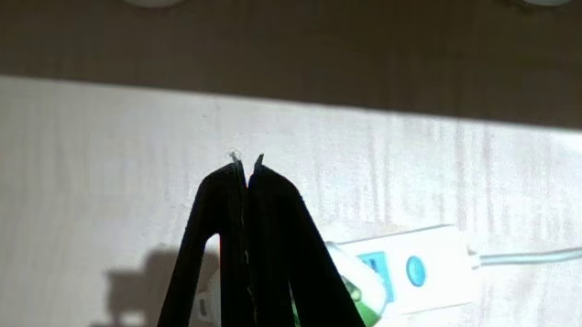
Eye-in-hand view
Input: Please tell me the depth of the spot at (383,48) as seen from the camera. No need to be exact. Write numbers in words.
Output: four hundred fifty-six millimetres
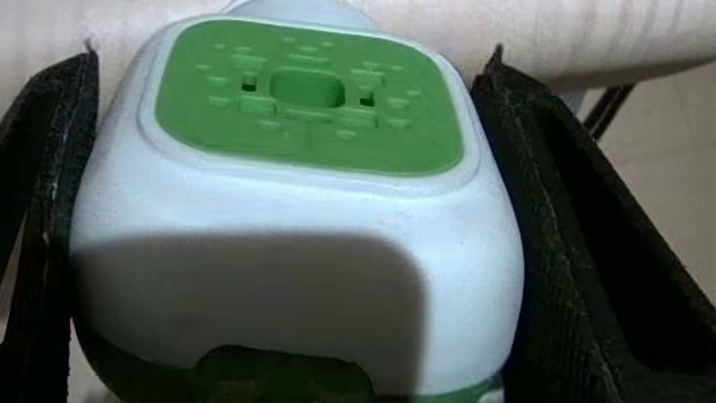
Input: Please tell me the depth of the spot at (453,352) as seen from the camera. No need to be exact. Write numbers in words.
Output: eighty-five millimetres
